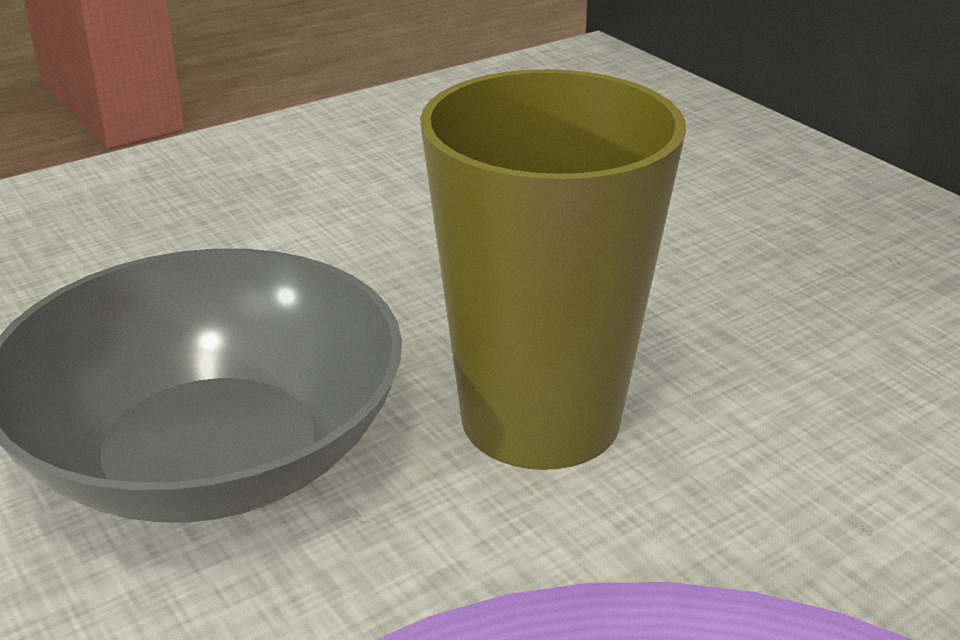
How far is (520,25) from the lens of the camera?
248.7 cm

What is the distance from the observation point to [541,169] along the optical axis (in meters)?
0.386

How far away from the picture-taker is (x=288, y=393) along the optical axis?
406 millimetres

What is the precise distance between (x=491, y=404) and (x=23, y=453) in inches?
5.31

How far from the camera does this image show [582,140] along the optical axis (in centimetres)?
37.9

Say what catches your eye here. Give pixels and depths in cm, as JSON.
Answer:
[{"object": "cup", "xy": [548, 251], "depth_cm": 32.6}]

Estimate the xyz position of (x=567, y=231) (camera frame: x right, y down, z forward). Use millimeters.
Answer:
(23, -24, 322)

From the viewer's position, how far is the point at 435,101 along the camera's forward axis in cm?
35.2

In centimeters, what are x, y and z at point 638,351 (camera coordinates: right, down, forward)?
(5.7, 1.1, 43.5)

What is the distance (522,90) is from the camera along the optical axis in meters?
0.373

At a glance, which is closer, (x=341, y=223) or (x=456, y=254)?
(x=456, y=254)

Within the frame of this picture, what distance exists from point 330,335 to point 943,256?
10.14 inches

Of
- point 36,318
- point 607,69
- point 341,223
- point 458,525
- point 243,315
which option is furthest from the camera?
point 607,69

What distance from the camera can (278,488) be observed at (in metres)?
0.331

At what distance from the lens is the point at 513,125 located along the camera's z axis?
0.377 metres

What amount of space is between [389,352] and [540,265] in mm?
66

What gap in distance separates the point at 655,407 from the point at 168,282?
6.79 inches
